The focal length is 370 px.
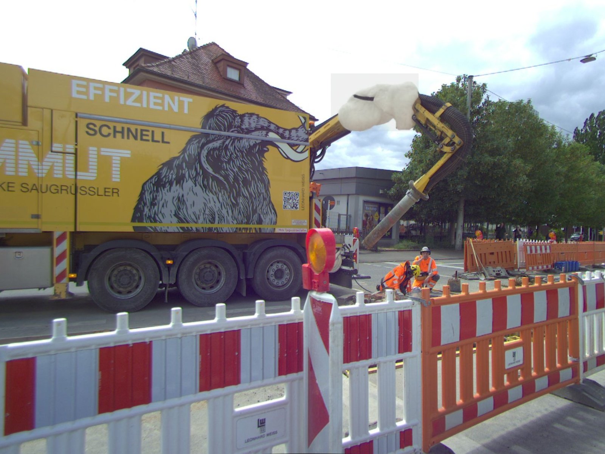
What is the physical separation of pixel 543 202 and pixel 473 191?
305 inches

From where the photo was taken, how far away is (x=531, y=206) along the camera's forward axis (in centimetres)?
2562

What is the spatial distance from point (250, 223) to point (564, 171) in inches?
1240

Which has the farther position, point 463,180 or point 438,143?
point 463,180

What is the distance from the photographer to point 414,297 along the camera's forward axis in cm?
717

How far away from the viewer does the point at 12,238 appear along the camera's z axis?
605cm

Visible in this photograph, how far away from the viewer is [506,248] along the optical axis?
1292cm

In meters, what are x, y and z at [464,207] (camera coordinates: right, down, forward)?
(9.81, -1.09, 22.23)

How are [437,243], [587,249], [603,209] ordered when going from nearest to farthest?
1. [587,249]
2. [437,243]
3. [603,209]

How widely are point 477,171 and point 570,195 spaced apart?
12.5m

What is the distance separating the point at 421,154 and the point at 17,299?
19906mm

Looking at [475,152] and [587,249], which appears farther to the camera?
[475,152]

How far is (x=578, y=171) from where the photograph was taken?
33377 millimetres

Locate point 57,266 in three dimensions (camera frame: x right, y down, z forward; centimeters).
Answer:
(-377, 59, 582)

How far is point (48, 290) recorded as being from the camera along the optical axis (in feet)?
25.2

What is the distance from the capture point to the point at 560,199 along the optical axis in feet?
93.4

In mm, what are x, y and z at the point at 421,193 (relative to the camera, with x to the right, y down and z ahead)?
(2444, -660, 7624)

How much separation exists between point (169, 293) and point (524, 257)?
11.6 meters

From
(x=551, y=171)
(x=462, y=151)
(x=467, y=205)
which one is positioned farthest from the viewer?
(x=551, y=171)

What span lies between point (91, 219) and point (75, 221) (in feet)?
0.73

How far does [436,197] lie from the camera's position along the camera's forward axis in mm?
22268

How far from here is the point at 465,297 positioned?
738 cm
